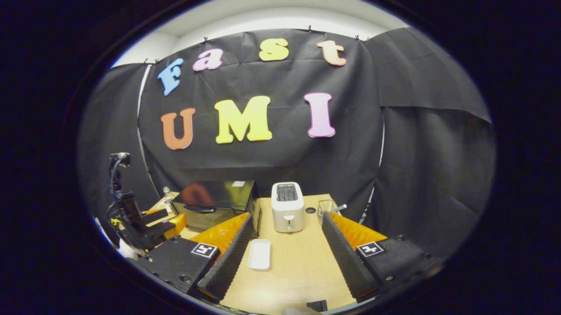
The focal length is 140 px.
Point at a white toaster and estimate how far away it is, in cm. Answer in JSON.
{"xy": [287, 212], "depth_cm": 47.1}
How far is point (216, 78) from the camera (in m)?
0.709
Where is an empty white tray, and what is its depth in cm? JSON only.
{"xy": [259, 254], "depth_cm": 38.3}
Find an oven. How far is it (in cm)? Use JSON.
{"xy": [214, 202], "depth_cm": 45.0}
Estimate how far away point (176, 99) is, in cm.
70.9
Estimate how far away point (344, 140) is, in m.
0.810
